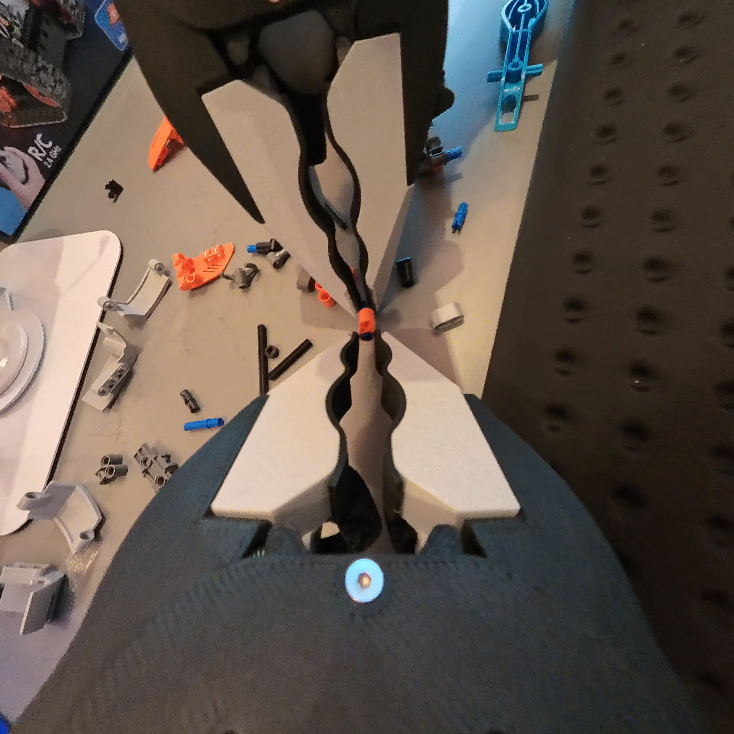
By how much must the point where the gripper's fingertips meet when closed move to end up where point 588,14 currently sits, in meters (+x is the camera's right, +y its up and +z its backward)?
(0.116, 0.169, -0.010)

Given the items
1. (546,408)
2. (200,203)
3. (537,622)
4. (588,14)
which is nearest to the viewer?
(537,622)

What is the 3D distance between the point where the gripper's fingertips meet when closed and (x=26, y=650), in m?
0.260

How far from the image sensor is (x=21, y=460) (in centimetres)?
20.9

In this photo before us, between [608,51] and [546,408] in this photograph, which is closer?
[546,408]

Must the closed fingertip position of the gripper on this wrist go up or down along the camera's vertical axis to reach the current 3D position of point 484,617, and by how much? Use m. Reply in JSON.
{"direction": "down", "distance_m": 0.052}

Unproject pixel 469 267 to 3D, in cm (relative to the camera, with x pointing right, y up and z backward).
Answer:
(5.4, 5.2, -16.1)

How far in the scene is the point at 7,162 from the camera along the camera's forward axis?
273 millimetres

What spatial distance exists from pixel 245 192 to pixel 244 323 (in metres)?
0.092

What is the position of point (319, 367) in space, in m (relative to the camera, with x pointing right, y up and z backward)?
(-0.017, 0.000, -0.107)

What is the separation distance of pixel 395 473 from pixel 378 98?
0.114 m

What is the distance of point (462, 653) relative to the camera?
42 mm

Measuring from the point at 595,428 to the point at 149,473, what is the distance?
22.0 cm

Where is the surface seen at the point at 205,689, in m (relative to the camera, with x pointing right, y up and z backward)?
(-0.020, -0.041, -0.039)

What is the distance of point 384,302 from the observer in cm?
17.0

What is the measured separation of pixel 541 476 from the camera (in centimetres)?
7.0

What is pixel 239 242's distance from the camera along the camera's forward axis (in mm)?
212

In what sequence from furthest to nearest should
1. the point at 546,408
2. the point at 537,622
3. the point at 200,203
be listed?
the point at 200,203 → the point at 546,408 → the point at 537,622

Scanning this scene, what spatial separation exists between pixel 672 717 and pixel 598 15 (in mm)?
265

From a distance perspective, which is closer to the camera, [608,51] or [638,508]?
[638,508]

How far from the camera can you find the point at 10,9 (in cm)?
25.1

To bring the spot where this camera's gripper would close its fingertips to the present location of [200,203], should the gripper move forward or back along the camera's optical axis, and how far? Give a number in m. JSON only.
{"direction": "forward", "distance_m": 0.082}

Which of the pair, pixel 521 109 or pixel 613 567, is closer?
pixel 613 567

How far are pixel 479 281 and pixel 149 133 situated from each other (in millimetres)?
327

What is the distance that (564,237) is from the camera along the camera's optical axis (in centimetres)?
13.2

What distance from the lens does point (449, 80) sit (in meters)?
0.199

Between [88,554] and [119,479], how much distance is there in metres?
0.043
